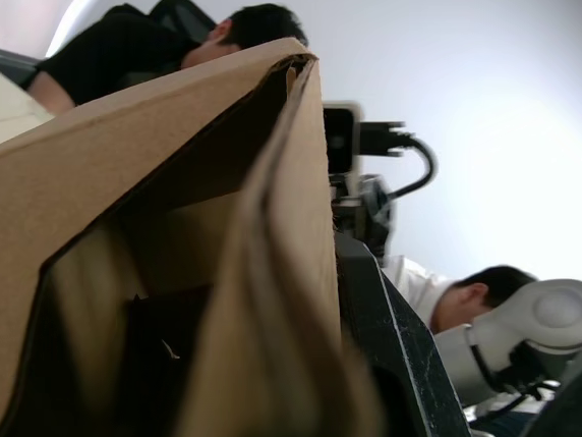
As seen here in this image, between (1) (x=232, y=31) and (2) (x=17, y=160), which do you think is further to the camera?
(1) (x=232, y=31)

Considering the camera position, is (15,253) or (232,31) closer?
(15,253)

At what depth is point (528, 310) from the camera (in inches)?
11.99

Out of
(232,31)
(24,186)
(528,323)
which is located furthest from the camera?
(232,31)

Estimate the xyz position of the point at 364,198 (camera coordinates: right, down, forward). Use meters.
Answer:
(0.043, -0.012, 0.236)

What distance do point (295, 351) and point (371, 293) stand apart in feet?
0.08

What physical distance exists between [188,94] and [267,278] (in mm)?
27

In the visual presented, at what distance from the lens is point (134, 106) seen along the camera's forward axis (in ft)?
0.17

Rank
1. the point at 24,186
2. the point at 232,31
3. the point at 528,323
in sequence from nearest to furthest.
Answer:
the point at 24,186 → the point at 528,323 → the point at 232,31

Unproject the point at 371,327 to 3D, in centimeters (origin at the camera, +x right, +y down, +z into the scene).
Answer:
(1.3, 1.7, 6.4)

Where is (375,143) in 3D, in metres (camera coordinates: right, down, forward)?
(0.052, -0.046, 0.244)

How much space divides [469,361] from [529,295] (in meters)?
0.07

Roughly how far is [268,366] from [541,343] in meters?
0.31

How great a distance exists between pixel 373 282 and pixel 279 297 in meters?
0.03

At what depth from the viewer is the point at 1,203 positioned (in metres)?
0.05

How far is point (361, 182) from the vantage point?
0.24 m

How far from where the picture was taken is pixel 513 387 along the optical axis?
0.30m

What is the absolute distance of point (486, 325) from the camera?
0.32m

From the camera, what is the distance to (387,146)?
0.24 metres

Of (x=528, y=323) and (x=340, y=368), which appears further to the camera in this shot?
(x=528, y=323)

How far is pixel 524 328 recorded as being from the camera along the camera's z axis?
301mm

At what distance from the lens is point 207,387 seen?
0.199ft

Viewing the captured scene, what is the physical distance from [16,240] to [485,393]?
1.152 ft
